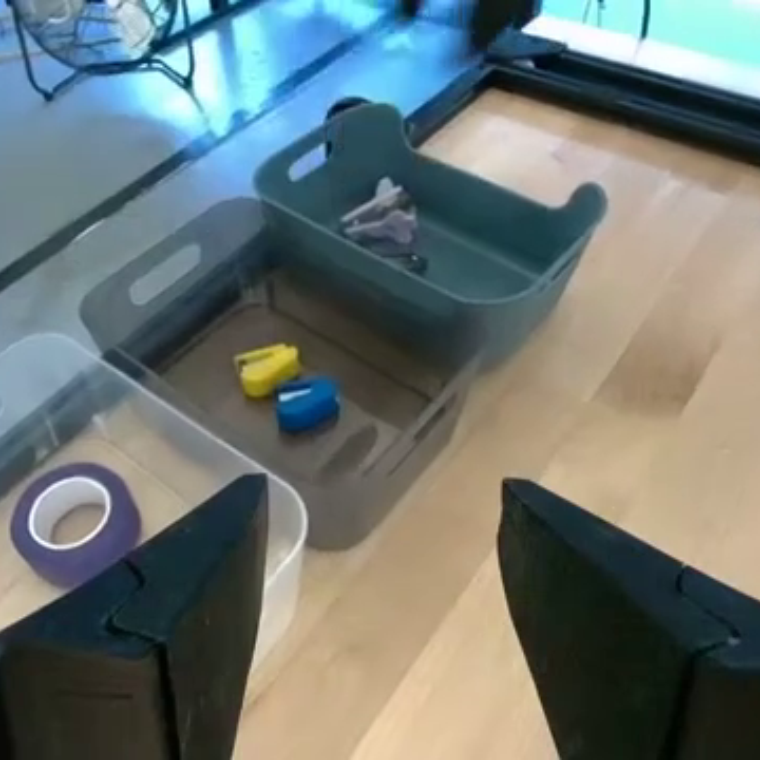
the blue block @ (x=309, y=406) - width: 4.0cm
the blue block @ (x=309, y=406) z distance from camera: 40.3cm
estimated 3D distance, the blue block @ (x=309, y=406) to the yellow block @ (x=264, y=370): 4.0cm
